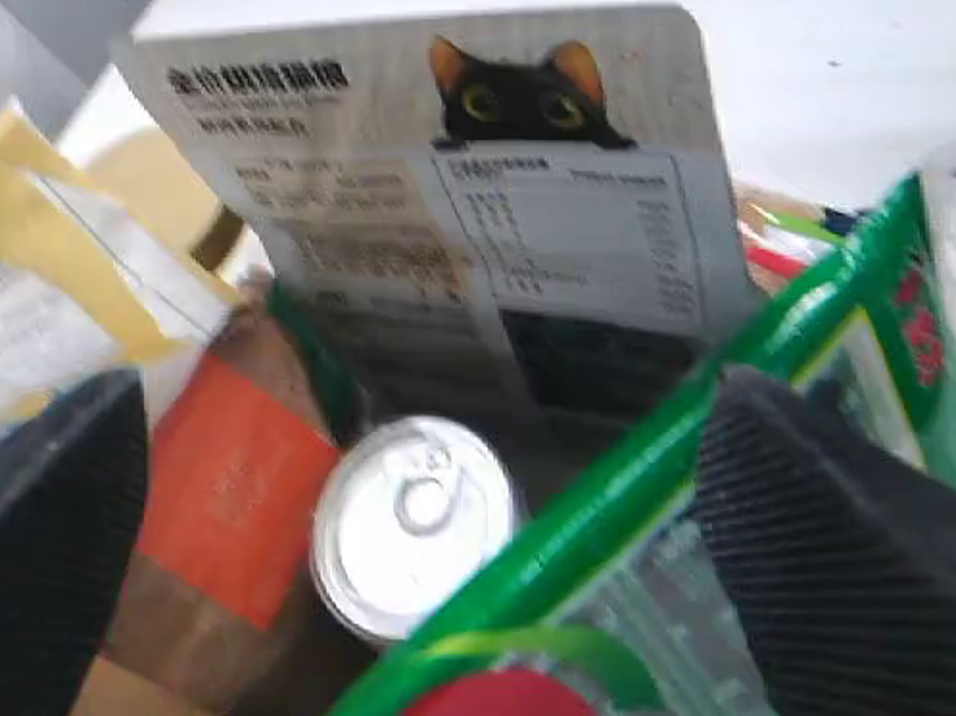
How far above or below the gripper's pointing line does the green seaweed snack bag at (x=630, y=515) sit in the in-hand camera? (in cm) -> 9.9cm down
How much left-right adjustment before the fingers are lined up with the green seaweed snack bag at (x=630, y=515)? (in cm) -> 5.8cm right
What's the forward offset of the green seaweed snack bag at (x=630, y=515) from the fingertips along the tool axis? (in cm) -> 11.9cm
